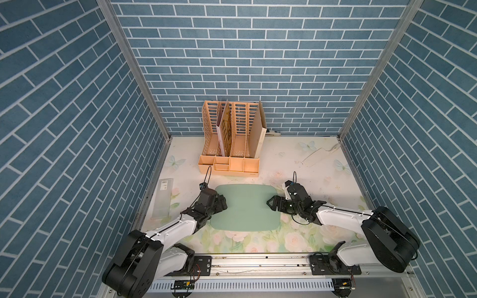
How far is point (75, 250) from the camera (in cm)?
59.9
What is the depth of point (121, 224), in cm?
81.9
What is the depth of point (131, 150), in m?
0.882
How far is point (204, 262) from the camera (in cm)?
75.7
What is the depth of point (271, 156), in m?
1.128
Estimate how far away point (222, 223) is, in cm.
86.4
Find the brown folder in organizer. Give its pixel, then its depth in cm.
(224, 138), 95.6 cm
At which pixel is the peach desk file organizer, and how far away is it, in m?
(231, 139), 1.061 m
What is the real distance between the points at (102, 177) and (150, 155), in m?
0.379
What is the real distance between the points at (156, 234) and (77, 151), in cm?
41.0
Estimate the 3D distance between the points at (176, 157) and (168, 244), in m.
0.702
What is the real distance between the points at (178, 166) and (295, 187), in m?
0.698
